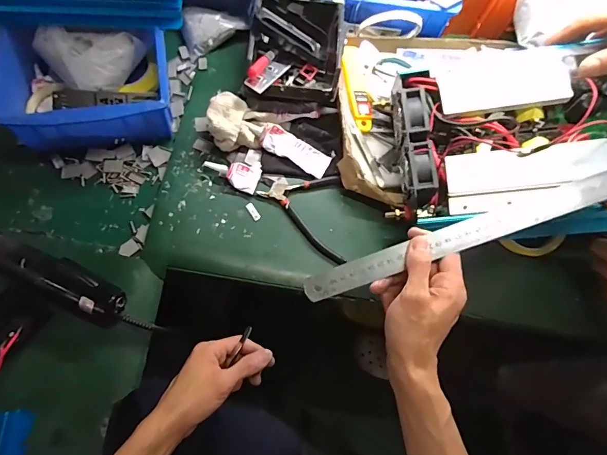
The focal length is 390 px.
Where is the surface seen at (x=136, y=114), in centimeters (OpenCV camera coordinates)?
(-20.1, -13.6, 45.2)

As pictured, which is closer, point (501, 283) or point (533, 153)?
point (533, 153)

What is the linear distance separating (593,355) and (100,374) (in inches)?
23.30

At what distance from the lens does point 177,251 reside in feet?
1.520

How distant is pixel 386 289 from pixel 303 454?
267mm

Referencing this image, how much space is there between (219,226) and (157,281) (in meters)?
0.101

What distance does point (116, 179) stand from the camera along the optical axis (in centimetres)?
49.3

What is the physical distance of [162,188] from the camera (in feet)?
1.616

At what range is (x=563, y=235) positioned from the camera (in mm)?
517

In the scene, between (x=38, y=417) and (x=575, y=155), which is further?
(x=575, y=155)

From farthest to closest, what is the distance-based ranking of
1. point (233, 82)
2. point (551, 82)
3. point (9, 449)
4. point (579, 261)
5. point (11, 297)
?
point (233, 82), point (579, 261), point (551, 82), point (11, 297), point (9, 449)

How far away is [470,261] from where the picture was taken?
0.539 meters

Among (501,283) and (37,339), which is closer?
(37,339)

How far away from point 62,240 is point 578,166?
1.912 feet

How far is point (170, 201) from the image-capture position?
1.593 feet

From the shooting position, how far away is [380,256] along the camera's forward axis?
16.02 inches

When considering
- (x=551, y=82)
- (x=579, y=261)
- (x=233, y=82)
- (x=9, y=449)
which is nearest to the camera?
(x=9, y=449)

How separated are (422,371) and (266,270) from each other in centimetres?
20.6

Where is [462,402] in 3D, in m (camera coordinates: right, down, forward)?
(0.430, 0.478, 1.106)

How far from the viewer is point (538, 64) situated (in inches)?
19.17

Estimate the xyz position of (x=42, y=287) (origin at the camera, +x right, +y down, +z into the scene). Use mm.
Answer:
(-290, 67, 409)

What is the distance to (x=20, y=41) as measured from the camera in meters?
0.471

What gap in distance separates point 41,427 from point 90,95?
1.291 feet
